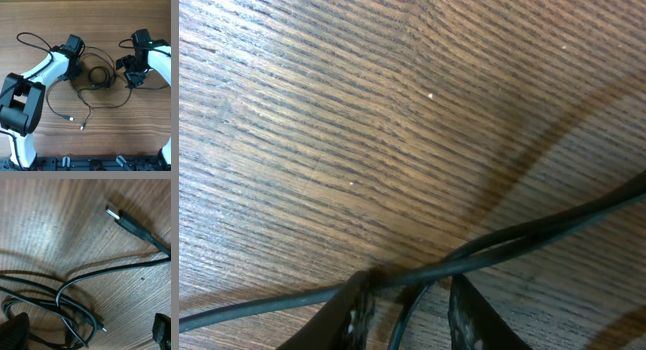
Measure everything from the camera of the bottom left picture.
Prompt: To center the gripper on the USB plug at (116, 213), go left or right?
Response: right

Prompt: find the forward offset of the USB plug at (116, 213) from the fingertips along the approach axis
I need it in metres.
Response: 0.013

